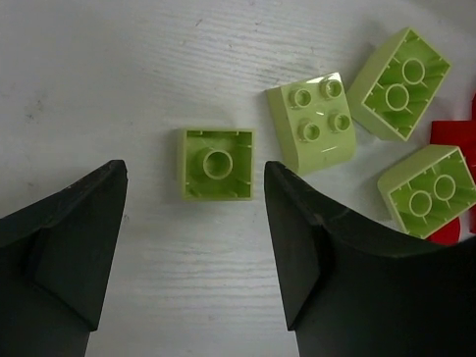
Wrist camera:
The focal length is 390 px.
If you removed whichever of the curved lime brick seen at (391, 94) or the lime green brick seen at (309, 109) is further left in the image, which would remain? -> the curved lime brick
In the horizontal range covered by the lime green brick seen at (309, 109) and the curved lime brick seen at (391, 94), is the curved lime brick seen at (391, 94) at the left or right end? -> right
